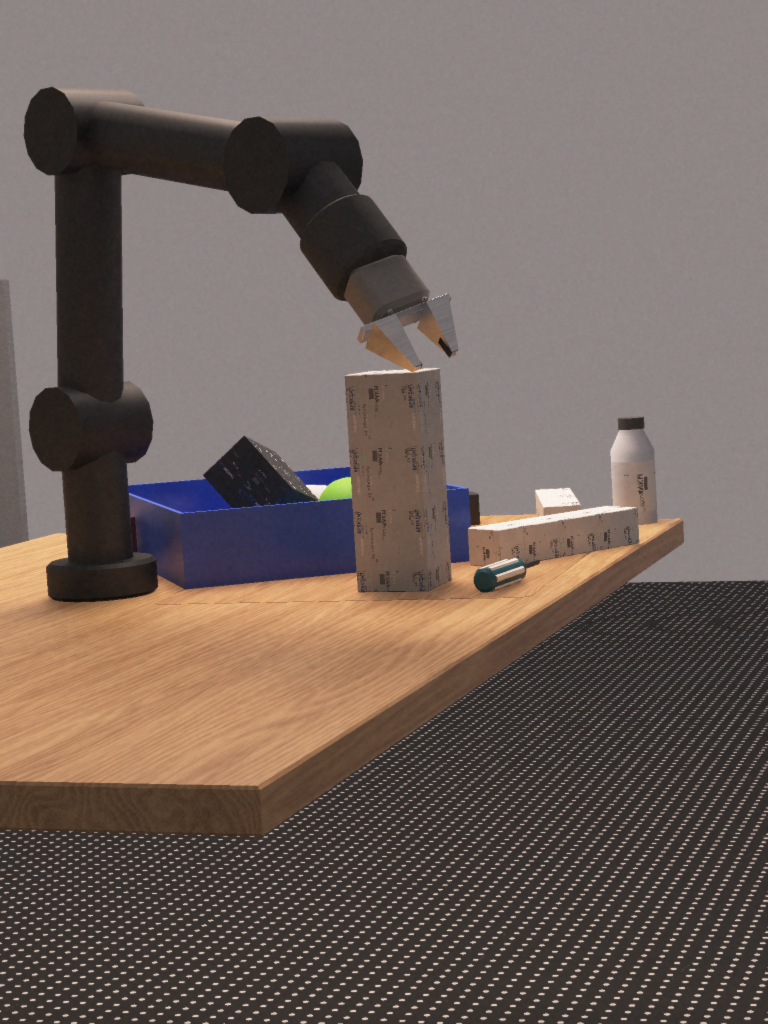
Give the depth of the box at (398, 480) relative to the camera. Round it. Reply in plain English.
It's about 194 centimetres away.
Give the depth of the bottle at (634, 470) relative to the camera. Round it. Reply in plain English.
It's about 237 centimetres away.
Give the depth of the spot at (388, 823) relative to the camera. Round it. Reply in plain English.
It's about 386 centimetres away.
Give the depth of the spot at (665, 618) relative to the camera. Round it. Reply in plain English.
It's about 605 centimetres away.
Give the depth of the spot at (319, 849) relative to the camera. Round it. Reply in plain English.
It's about 370 centimetres away.
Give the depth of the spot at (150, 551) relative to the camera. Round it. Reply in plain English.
It's about 221 centimetres away.
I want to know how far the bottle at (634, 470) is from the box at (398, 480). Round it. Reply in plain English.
I get 51 centimetres.
